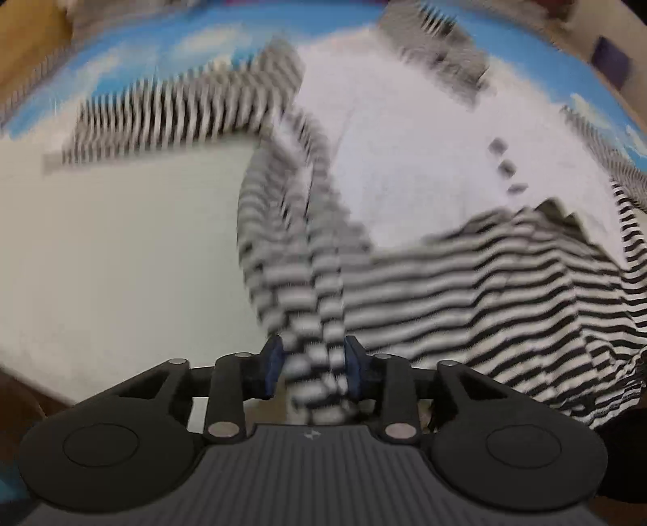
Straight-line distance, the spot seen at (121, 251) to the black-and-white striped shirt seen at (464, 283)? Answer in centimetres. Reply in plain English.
~28.7 cm

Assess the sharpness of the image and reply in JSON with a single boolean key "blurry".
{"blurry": true}

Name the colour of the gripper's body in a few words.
Black or dark grey

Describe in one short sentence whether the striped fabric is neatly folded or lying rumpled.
The striped fabric is lying rumpled.

